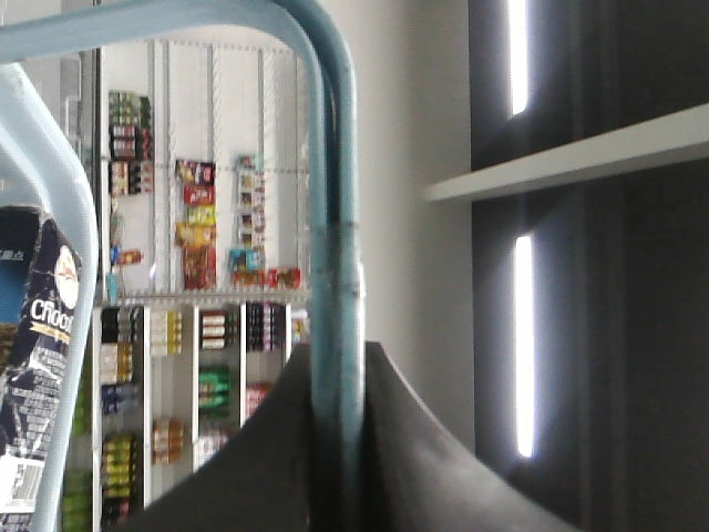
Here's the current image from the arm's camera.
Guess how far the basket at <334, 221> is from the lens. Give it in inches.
about 4.1 in

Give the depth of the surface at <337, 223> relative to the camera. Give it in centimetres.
about 10.5 cm

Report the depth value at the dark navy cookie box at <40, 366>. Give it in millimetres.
about 257 mm

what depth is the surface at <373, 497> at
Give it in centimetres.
about 7.9 cm

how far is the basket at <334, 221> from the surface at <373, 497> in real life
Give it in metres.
about 0.049 m

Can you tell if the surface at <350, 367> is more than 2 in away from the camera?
yes

